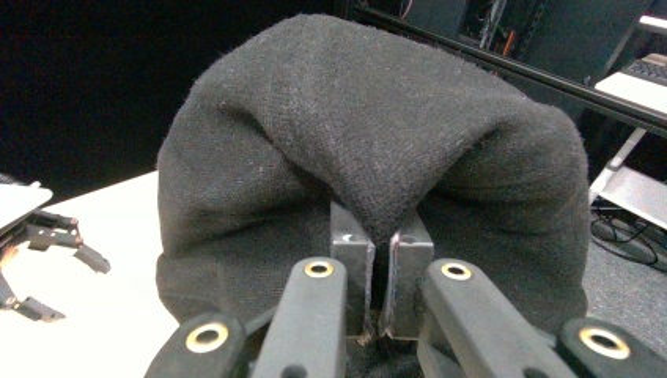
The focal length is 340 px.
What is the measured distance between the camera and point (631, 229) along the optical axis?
167.4 centimetres

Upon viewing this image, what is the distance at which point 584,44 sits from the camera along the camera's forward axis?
1.55m

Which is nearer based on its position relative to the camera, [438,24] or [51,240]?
[51,240]

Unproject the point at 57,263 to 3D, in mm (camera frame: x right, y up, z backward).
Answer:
(-380, -104, -467)

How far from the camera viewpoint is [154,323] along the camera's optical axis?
415 millimetres

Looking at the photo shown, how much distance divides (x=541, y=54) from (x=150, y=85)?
1749 mm

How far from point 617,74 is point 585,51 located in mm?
656

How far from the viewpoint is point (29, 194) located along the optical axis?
0.33 m

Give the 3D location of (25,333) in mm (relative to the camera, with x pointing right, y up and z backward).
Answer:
(-356, -168, -395)

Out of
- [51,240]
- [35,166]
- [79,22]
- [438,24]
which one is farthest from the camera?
[438,24]

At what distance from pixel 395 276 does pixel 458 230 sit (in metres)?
0.04

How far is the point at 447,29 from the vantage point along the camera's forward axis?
1329mm

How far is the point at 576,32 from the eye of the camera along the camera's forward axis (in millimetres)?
1548

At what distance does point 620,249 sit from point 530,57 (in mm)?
1006

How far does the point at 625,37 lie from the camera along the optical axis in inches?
41.28

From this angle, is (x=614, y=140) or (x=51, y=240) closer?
(x=51, y=240)

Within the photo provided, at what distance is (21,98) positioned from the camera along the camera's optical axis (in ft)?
2.99

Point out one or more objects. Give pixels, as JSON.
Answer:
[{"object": "hat", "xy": [368, 156]}]
